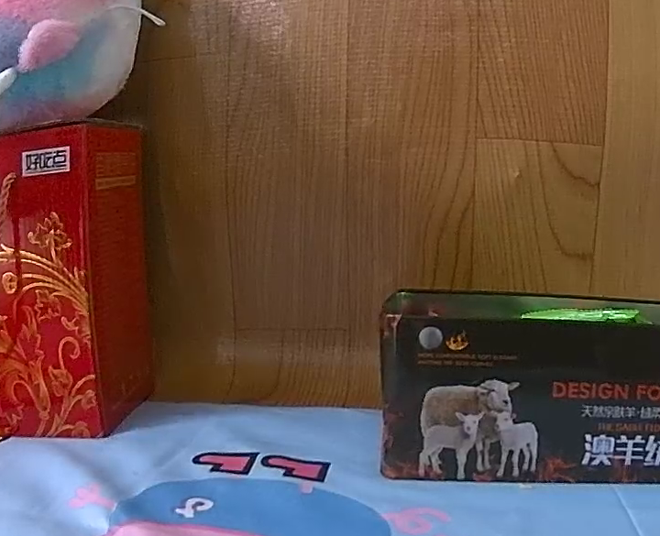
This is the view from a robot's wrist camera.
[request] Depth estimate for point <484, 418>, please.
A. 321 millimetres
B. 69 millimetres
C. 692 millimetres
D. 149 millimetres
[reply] A
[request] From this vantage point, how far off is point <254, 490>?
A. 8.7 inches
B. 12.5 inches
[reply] B
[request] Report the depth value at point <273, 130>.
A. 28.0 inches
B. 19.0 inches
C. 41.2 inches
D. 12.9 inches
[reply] B
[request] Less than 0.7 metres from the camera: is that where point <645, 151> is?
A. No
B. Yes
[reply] B
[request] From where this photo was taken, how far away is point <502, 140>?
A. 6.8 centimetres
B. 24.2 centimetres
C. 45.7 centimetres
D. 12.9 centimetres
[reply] C
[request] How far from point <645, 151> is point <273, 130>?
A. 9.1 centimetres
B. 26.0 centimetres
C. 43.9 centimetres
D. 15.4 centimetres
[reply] B
